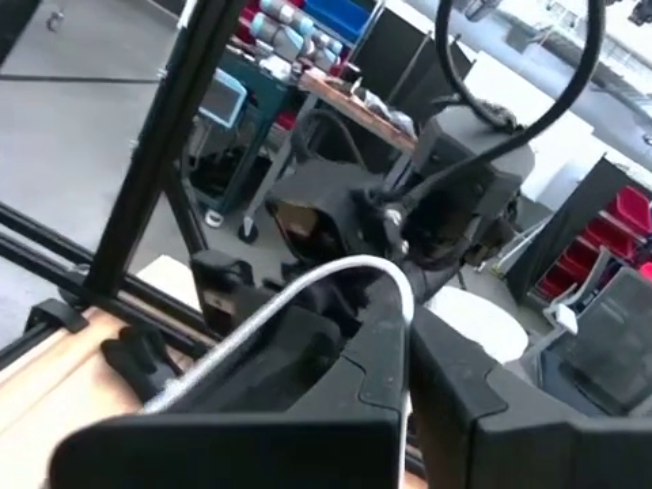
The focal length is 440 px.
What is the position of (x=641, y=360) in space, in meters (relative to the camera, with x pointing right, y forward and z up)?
(1.502, 1.956, -0.553)

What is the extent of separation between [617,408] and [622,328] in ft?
1.230

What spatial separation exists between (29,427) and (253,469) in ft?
1.709

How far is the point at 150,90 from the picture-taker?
3879 millimetres

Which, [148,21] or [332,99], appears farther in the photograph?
[148,21]

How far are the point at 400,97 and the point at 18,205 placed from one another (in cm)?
297.4

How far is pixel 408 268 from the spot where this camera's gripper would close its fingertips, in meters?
0.148

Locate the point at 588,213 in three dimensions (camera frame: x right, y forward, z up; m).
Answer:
(2.463, 3.915, 0.288)

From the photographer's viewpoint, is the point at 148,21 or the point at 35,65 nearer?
the point at 35,65

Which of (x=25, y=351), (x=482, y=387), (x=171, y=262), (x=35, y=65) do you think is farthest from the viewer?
(x=35, y=65)

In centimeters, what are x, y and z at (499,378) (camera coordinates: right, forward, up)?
(2.7, 6.6, -2.1)

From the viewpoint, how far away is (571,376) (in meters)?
1.962

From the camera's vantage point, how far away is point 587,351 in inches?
79.77

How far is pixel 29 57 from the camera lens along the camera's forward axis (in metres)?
3.093

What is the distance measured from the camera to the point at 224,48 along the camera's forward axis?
0.487 m

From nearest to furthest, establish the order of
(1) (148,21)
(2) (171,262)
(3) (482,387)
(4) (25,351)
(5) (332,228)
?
(3) (482,387), (5) (332,228), (4) (25,351), (2) (171,262), (1) (148,21)

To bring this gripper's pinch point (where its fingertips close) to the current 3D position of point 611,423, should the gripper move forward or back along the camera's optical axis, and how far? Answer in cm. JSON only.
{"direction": "back", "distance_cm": 7.4}

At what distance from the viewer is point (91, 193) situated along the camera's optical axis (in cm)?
220.1

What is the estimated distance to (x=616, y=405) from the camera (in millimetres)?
1919

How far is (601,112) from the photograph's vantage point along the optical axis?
4631 mm

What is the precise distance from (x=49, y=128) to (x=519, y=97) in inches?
153.32

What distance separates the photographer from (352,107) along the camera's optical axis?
218.7 cm

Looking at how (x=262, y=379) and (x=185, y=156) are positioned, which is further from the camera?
(x=185, y=156)

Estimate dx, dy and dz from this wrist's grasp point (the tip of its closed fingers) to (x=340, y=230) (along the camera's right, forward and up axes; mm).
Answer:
(-13, 92, 26)

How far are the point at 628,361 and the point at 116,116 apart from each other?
3386mm

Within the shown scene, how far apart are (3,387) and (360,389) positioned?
1.754 ft

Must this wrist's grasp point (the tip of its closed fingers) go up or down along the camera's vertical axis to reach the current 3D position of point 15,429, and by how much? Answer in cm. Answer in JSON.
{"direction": "down", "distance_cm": 15.7}
